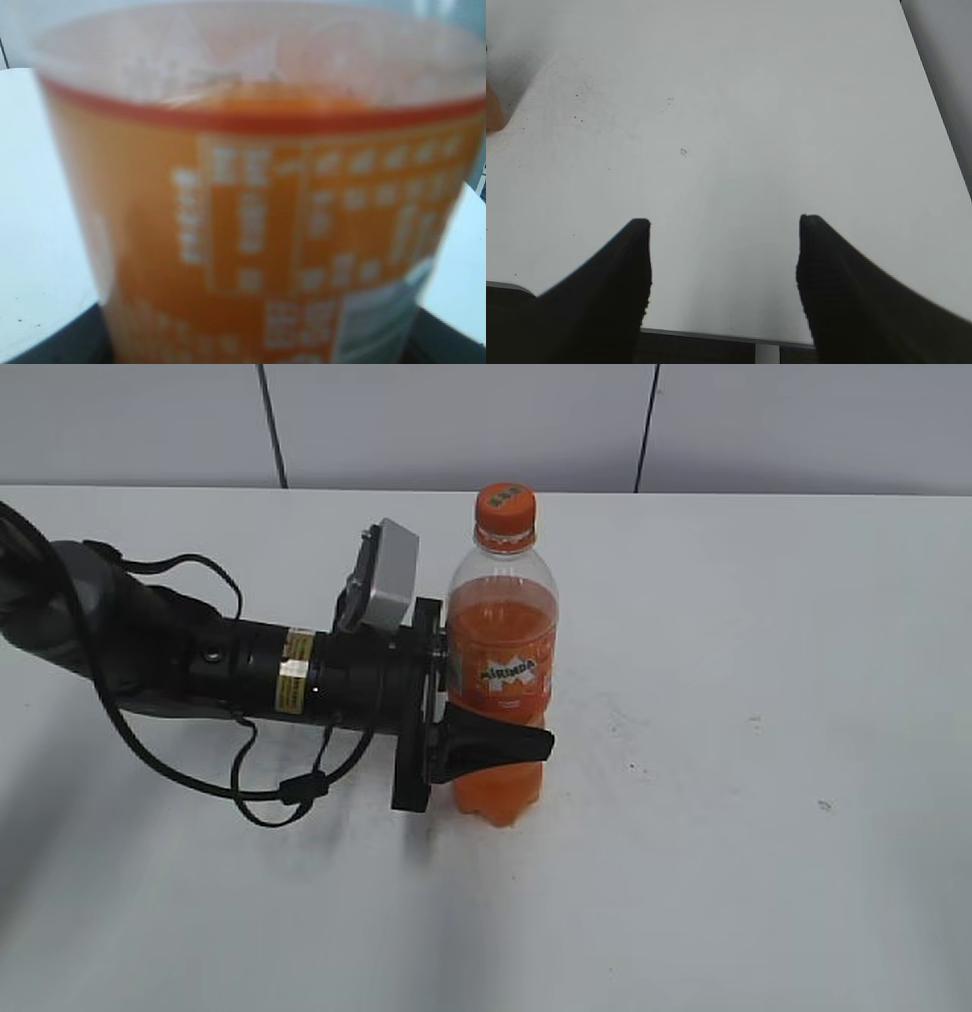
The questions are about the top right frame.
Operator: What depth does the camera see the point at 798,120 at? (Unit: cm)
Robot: The depth is 45.0 centimeters.
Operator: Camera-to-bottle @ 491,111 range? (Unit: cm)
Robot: Somewhere near 38.7 centimeters.
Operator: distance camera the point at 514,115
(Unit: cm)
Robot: Depth: 41.8 centimeters.
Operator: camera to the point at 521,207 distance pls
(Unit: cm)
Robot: Maybe 35.4 centimeters.
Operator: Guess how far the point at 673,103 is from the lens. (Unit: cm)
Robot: 45.1 centimeters, roughly.
